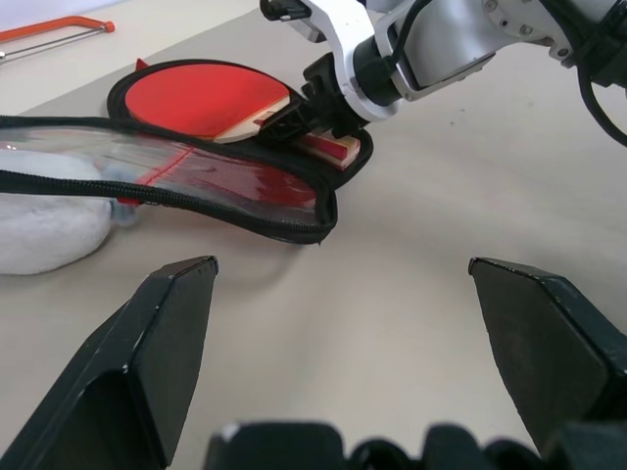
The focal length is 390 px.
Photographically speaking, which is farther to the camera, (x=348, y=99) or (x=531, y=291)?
(x=348, y=99)

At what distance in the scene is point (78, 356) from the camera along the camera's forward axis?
61 mm

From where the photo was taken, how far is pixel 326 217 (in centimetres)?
25.1

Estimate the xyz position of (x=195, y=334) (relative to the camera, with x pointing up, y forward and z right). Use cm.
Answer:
(-2.1, 8.4, -2.6)

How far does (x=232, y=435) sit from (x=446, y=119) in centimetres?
40.6

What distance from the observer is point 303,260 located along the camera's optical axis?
0.26 metres

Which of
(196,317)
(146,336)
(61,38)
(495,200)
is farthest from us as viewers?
(61,38)

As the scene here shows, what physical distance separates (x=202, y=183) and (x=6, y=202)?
10.5cm

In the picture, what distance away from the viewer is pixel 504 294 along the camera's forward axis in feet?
0.29

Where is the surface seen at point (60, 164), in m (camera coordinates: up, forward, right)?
(0.042, 0.221, -0.147)

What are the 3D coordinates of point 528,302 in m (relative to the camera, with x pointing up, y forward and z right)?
(-0.013, 0.077, 0.043)

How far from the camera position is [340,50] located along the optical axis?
0.837 ft

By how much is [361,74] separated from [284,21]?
2.61 inches

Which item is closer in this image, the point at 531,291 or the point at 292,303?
the point at 531,291

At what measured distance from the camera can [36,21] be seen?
557mm

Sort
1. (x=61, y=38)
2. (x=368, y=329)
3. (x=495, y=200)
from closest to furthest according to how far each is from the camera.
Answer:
(x=368, y=329) → (x=495, y=200) → (x=61, y=38)

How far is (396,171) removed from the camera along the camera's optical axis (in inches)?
13.13

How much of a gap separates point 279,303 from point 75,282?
0.13 m

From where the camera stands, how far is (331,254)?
26.3 cm

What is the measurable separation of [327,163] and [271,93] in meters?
0.13

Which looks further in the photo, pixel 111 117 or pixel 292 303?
pixel 111 117

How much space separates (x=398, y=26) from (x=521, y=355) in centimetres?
21.8

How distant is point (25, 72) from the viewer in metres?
0.45
